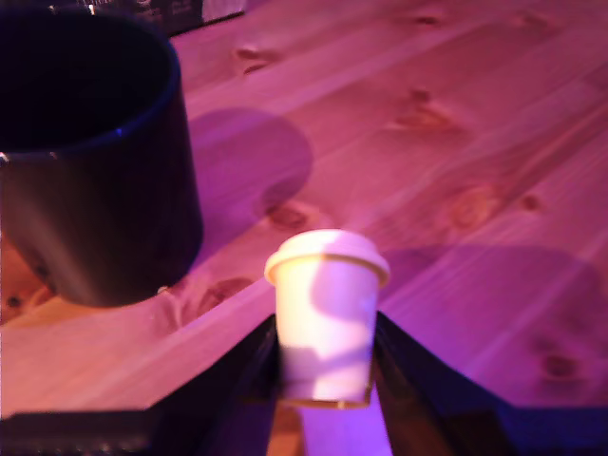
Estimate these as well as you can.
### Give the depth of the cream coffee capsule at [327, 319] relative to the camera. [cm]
10.3 cm

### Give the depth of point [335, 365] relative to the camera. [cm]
10.0 cm

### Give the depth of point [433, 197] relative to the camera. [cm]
25.6 cm

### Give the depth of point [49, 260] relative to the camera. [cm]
16.4 cm

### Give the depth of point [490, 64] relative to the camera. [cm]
34.4 cm

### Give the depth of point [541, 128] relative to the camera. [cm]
30.4 cm

